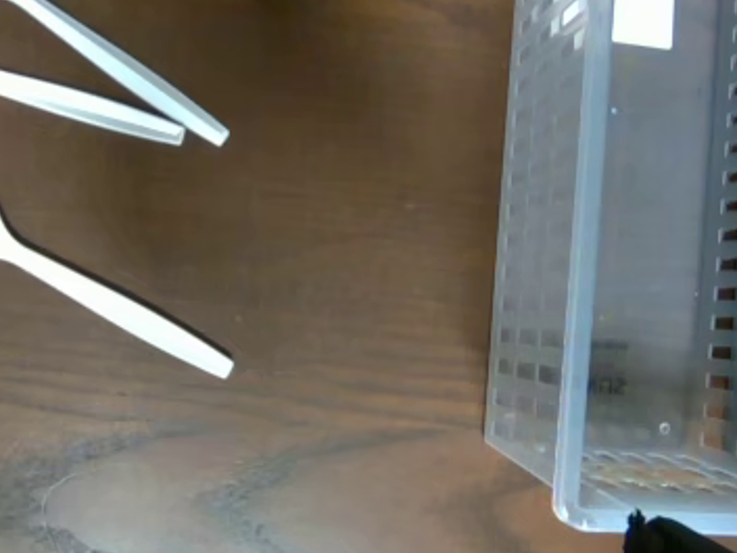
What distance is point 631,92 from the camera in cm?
33.2

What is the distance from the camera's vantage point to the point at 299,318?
0.289 metres

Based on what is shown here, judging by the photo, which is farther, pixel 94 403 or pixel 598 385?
pixel 598 385

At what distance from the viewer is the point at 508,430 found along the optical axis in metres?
0.286

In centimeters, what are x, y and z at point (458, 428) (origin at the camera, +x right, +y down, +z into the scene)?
(3.9, 6.8, 30.4)

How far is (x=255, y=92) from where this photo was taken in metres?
0.289

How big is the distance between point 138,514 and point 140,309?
85 mm

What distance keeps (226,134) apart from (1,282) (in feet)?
0.360

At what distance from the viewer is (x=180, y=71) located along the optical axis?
0.281m

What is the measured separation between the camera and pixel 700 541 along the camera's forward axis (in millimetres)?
85

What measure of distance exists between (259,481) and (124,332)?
84 mm

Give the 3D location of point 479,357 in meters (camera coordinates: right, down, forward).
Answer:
(0.049, 0.037, 0.308)

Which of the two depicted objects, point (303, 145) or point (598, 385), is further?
point (598, 385)

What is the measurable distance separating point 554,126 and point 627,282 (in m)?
0.100

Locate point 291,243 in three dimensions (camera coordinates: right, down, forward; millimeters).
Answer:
(-34, -14, 289)

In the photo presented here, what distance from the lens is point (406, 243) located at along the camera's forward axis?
302mm

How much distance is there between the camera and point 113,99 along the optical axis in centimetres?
27.2

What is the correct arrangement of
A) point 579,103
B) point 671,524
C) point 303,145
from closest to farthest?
1. point 671,524
2. point 579,103
3. point 303,145

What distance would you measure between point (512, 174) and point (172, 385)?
17.2 cm

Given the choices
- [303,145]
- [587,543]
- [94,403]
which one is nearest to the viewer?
[94,403]

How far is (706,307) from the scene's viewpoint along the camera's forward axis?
33.2 centimetres

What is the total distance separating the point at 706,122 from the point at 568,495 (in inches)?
8.29
